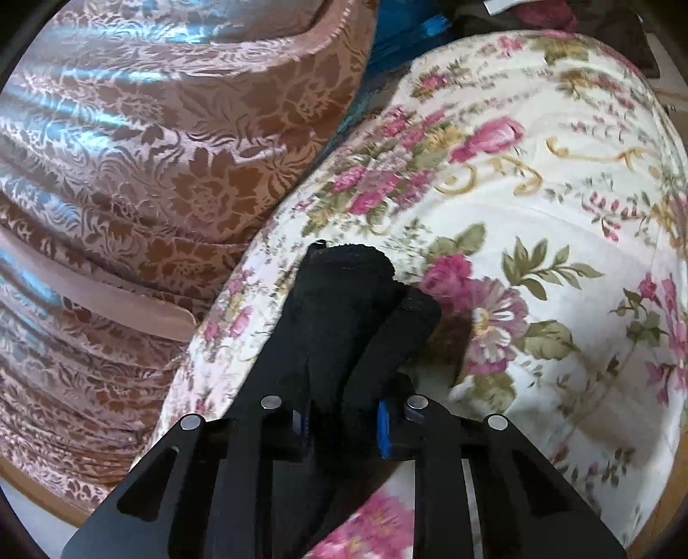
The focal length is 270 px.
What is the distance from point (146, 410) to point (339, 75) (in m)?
0.924

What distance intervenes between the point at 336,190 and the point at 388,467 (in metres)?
0.315

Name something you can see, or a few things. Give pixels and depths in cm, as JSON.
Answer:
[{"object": "black pants", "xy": [356, 296], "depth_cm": 10.9}, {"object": "floral sheet", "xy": [537, 206], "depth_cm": 10.4}]

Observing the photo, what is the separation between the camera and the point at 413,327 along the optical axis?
0.098 metres

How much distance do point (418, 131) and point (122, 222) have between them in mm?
555

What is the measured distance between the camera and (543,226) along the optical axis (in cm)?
9.7

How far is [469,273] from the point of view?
0.388 feet

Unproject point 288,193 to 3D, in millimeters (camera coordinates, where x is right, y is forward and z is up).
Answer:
(-112, 492, 186)

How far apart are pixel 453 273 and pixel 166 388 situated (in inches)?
30.73

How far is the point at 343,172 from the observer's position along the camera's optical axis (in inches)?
13.67

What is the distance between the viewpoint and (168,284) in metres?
0.499

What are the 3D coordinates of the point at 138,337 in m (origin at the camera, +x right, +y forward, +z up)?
(-0.530, 0.519, -0.129)

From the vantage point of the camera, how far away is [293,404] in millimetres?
79

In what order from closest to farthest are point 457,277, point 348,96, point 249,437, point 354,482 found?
1. point 249,437
2. point 354,482
3. point 457,277
4. point 348,96

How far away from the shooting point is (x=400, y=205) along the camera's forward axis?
0.688 feet

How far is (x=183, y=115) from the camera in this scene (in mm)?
300

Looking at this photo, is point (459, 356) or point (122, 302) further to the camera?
point (122, 302)

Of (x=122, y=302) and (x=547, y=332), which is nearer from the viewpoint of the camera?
(x=547, y=332)
